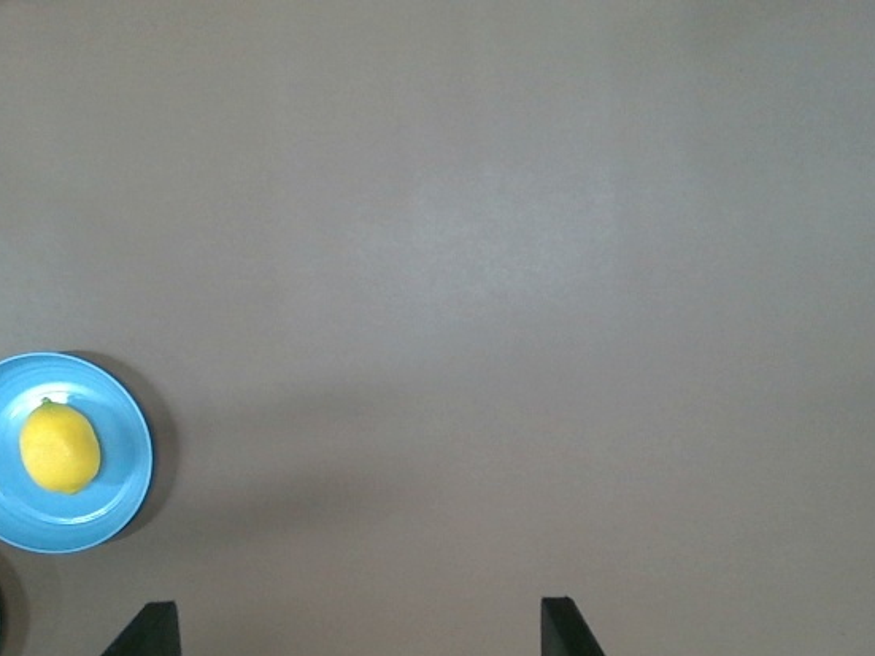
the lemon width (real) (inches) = 3.1
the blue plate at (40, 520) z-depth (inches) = 24.0
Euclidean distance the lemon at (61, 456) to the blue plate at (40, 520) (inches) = 4.2
